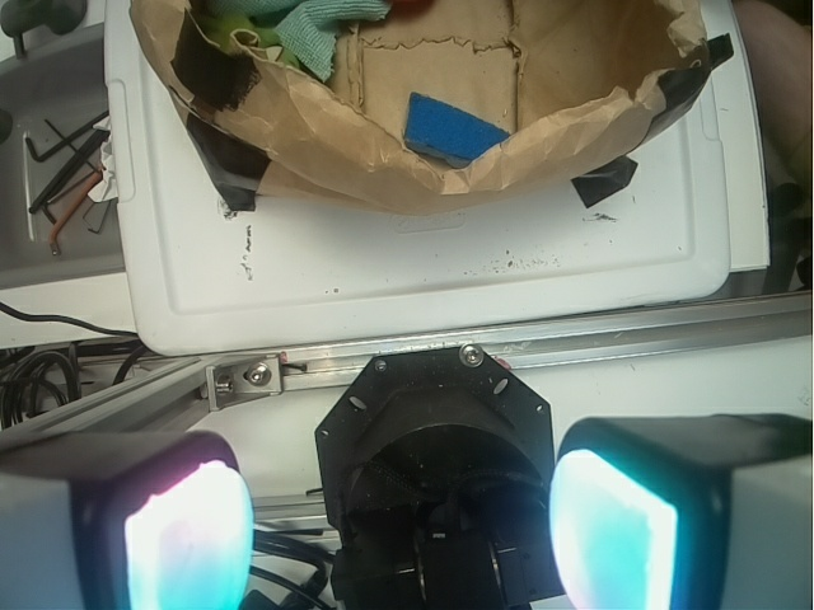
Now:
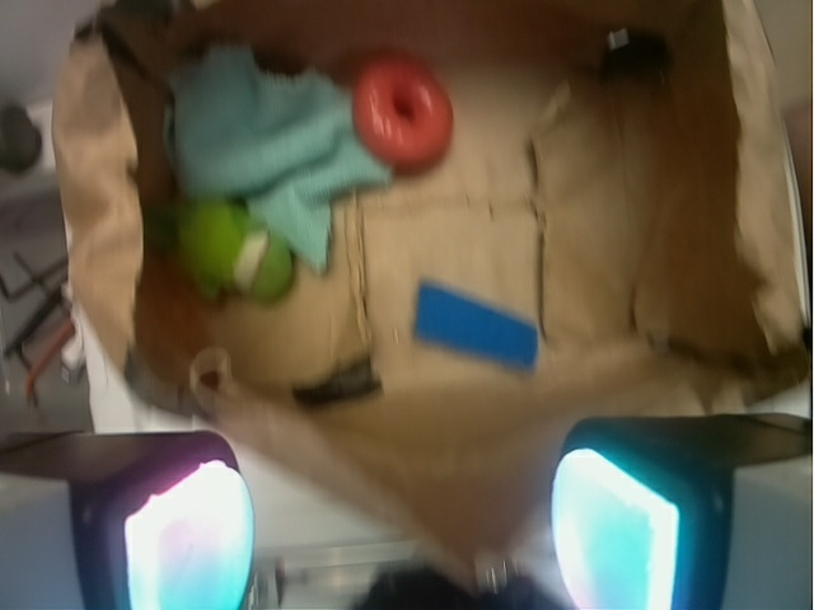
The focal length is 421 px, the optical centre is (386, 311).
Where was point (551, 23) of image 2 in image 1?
out of view
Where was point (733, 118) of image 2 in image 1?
out of view
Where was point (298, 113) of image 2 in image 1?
out of view
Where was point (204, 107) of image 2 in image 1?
out of view
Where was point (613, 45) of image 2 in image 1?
out of view
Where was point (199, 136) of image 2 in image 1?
out of view
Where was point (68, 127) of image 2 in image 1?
out of view
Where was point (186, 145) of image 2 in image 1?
out of view
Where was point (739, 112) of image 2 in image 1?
out of view
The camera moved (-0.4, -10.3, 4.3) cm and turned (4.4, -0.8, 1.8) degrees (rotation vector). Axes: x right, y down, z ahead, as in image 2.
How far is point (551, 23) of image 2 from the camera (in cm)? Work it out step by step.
Match in image 1: out of view, so can't triangulate
Estimated depth ≈ 21.5 cm
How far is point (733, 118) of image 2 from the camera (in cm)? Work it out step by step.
Match in image 1: out of view, so can't triangulate
Estimated depth ≈ 15.8 cm
